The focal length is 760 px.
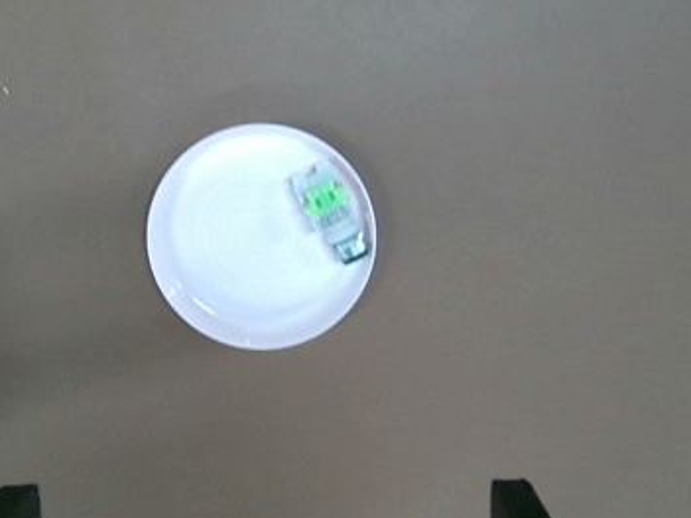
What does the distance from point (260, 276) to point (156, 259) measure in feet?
0.283

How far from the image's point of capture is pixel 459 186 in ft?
2.073

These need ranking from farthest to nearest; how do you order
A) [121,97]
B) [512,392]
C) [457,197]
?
[512,392] > [457,197] > [121,97]

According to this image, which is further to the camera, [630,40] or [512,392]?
[512,392]

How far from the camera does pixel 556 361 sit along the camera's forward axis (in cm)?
67.3

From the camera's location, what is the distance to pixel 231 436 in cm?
66.4

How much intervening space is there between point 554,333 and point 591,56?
0.235 m

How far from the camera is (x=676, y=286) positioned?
666 millimetres

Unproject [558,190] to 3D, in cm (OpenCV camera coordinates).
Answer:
(17.7, -5.8, 63.9)

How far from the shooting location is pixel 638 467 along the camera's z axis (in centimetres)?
70.1

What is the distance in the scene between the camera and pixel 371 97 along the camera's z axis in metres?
0.610

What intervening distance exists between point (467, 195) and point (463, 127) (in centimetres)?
5.7

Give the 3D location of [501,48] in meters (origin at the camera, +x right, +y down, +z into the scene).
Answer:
(0.125, -0.170, 0.609)

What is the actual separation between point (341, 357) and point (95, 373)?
0.209 meters

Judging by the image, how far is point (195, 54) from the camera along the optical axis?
592 mm

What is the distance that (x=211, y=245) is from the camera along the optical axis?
62.4 cm

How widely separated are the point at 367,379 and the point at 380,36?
287 millimetres

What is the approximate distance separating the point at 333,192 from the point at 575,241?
21.4cm

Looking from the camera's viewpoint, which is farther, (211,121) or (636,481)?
(636,481)

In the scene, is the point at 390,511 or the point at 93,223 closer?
the point at 93,223

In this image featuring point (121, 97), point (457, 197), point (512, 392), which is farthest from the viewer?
point (512, 392)

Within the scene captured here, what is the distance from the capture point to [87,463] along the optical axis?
25.98 inches

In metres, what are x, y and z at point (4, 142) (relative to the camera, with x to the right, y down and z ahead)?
(-0.273, -0.093, 0.595)
